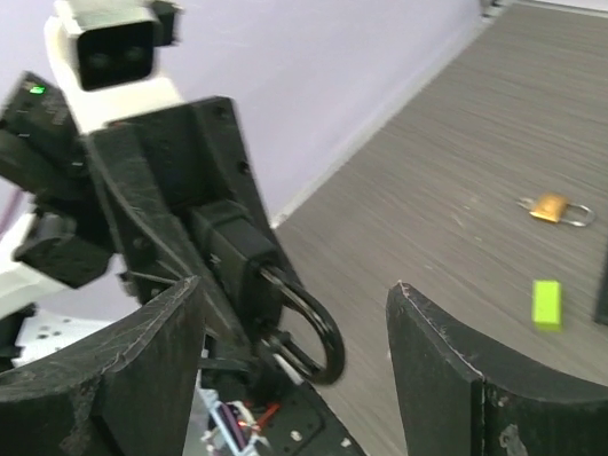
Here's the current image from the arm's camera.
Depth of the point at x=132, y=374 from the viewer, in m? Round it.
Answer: 0.09 metres.
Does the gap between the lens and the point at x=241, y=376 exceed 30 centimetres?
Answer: Yes.
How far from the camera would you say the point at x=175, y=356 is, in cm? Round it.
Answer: 11 centimetres.
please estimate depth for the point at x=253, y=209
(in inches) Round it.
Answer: 10 inches.
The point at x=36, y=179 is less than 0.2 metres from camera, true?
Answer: No.
